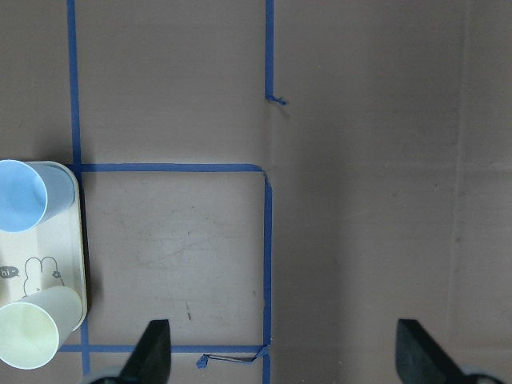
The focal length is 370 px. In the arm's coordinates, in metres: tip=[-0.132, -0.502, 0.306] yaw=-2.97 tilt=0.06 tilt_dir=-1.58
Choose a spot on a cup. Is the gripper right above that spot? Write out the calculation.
Cup: pixel (38, 322)
Going straight down, the gripper lands at: (267, 225)
Error right in the image ≈ -0.295 m
Error up in the image ≈ -0.118 m
Image right, in the arm's axes = (cos(yaw), sin(yaw)) = (cos(-2.97), sin(-2.97)) = (-0.985, -0.171)
Image up, in the arm's axes = (-sin(yaw), cos(yaw)) = (0.171, -0.985)
Move = error right × image right + error up × image up = -0.295 × (-0.985, -0.171) + (-0.118) × (0.171, -0.985) = (0.270, 0.167) m
New position = tip + move = (-0.132, -0.502) + (0.270, 0.167) = (0.138, -0.335) m
Length of the move = √(0.270² + 0.167²) = 0.317 m
Lined up (within 0.02 m)? 0.317 ≥ 0.02, so no
